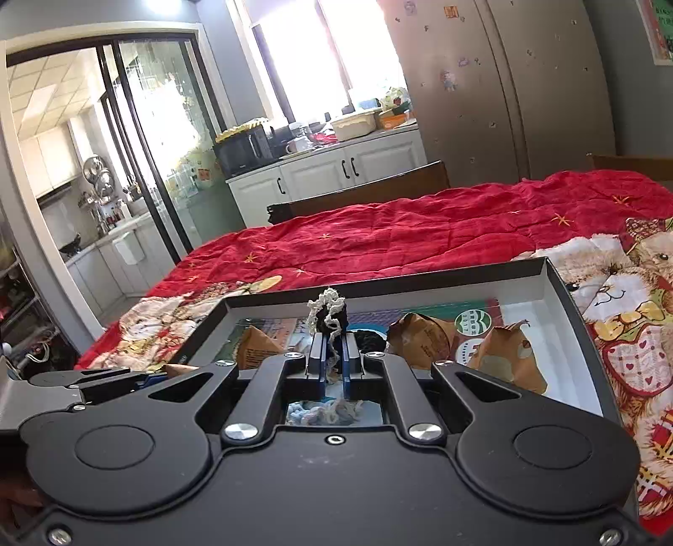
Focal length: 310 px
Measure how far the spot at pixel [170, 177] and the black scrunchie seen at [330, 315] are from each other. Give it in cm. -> Roughly 205.3 cm
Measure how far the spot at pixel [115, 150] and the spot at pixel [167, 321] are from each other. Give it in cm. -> Roughly 378.1 cm
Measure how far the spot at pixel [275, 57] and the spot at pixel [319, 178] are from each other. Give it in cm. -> Roughly 111.4 cm
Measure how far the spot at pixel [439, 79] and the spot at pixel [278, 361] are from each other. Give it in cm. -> Roughly 129.6 cm
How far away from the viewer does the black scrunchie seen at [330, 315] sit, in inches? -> Roughly 5.5 in
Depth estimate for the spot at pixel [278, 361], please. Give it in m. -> Roughly 0.091 m
